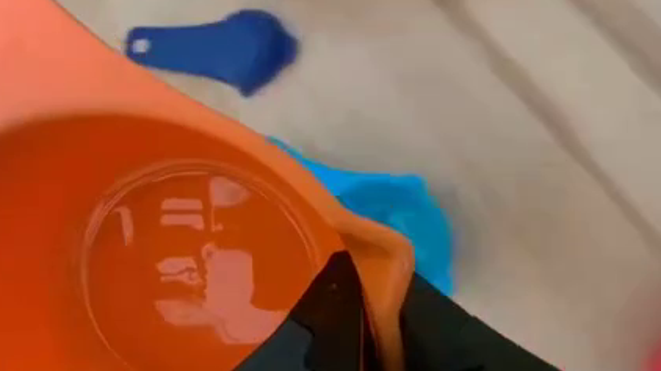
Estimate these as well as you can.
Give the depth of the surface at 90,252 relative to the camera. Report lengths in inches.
5.5 inches
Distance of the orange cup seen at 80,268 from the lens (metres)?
0.139 metres
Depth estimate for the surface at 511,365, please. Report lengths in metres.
0.060 metres
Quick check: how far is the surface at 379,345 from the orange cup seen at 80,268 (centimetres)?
9.7 centimetres
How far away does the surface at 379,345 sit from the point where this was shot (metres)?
0.080 metres
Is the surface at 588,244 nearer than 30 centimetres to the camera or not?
yes
